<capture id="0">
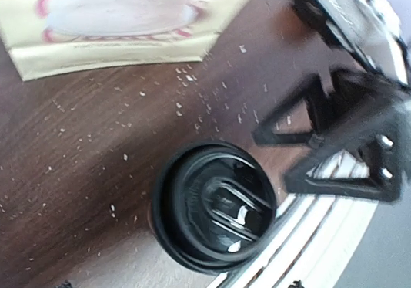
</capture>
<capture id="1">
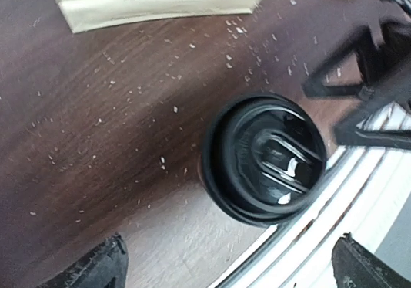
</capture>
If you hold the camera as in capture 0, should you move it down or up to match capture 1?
down
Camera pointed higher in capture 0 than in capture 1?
yes
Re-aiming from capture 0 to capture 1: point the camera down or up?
down
